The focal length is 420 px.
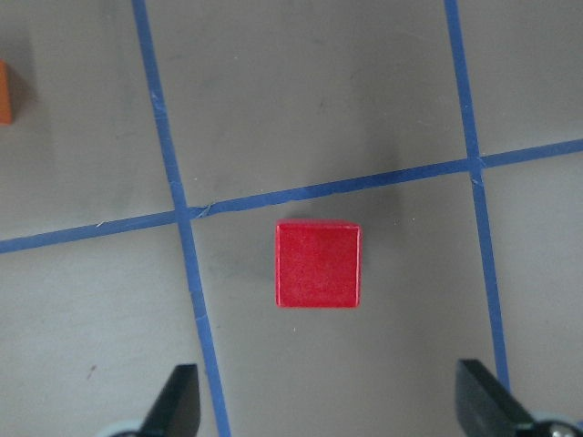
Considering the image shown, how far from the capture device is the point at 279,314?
33.8 cm

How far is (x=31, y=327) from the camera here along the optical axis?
1.087 feet

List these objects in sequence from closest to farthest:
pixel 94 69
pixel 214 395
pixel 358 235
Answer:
pixel 358 235
pixel 94 69
pixel 214 395

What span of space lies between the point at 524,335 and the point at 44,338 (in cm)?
38.6

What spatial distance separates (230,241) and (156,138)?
0.10m

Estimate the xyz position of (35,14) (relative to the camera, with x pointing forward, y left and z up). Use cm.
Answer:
(31.3, 19.3, 15.3)

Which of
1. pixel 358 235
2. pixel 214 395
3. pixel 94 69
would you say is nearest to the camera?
pixel 358 235

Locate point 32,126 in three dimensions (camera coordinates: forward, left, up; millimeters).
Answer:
(320, 198, 70)

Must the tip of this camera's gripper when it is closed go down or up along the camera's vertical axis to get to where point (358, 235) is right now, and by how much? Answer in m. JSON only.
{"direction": "up", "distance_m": 0.048}

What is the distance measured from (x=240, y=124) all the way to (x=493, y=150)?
200 mm

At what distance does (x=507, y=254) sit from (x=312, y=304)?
187mm

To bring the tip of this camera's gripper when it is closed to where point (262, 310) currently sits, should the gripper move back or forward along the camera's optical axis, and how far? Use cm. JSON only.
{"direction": "forward", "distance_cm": 17.7}

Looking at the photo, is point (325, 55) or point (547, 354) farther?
point (547, 354)

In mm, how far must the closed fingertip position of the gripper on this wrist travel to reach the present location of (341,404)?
210

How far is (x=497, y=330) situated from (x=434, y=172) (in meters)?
0.14

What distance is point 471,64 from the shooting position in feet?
1.08

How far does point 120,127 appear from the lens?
0.32 meters

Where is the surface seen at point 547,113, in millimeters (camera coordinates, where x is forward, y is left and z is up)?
(333, -201, 83)

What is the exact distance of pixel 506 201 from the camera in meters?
0.34

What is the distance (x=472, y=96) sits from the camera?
33.0cm

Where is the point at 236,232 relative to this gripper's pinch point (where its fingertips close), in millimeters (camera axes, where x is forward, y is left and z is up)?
(172, 56, 47)

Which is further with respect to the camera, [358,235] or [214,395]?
[214,395]

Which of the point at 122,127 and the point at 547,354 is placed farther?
the point at 547,354

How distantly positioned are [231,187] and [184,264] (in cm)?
7.1

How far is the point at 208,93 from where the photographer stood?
323 mm

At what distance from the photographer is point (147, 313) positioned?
334mm

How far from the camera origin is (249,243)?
0.33m
